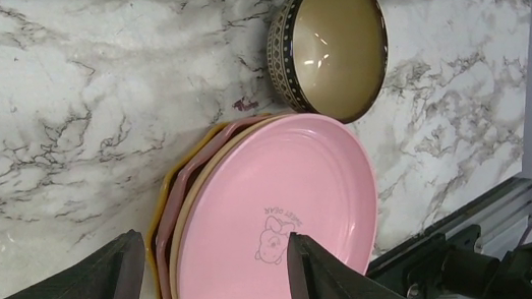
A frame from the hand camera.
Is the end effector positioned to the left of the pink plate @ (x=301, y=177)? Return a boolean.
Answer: true
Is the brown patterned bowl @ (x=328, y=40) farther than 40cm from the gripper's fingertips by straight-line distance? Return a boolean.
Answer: false
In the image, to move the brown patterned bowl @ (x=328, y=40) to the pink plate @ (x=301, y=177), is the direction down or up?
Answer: down
